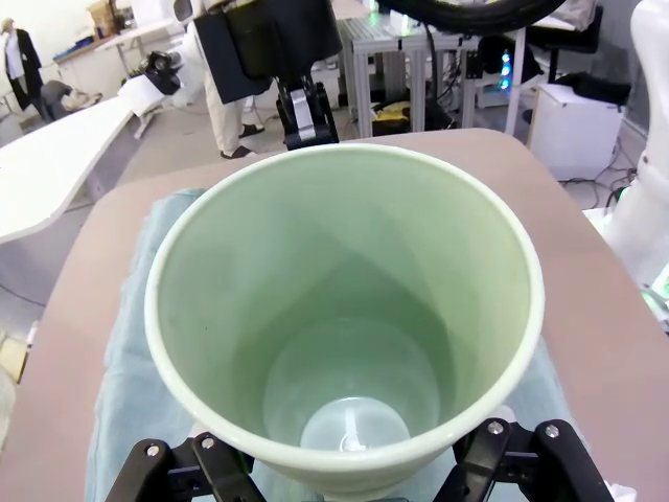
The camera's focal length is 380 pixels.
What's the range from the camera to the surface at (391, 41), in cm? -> Looks like 151.7 cm.
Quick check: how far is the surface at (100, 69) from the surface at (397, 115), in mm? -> Around 2988 mm.
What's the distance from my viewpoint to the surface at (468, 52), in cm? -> The depth is 153.5 cm.
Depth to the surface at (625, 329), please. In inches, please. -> 9.7 in.
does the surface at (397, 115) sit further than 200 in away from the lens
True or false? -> false
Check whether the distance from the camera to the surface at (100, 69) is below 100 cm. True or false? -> false
